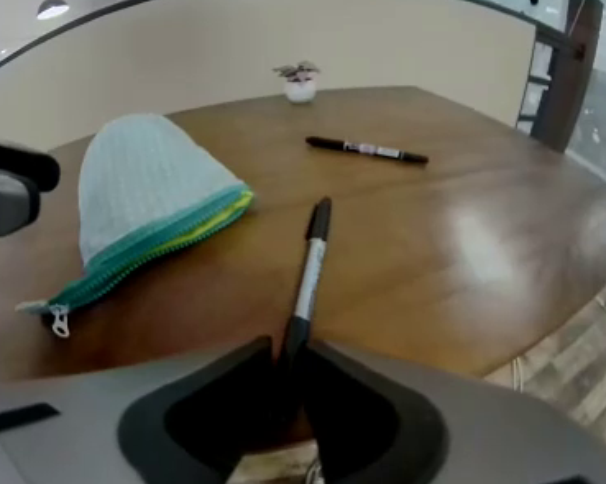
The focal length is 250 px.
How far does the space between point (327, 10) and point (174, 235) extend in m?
0.58

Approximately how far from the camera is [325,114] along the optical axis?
1.264 feet

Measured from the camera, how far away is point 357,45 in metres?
0.47

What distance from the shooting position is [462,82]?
1.891ft

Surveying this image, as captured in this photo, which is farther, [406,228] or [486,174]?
[486,174]

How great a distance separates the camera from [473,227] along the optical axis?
0.17m

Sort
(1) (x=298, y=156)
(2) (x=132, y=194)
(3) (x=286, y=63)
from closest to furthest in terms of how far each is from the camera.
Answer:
(2) (x=132, y=194), (1) (x=298, y=156), (3) (x=286, y=63)

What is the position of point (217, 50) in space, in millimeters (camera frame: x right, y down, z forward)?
(-181, -405, 417)

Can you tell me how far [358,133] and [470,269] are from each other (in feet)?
0.78

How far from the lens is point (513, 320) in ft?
0.39

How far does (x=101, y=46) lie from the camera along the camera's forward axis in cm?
33.8

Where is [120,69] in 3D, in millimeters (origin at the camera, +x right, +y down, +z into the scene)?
(-398, -367, 384)

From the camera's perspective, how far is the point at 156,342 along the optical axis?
4.80 inches

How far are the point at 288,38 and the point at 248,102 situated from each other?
0.17m

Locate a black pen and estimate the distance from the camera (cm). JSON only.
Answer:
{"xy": [312, 266], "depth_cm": 15.1}

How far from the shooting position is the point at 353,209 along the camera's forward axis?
0.20 meters

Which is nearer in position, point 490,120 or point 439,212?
point 439,212

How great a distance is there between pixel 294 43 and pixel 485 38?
58.2 centimetres
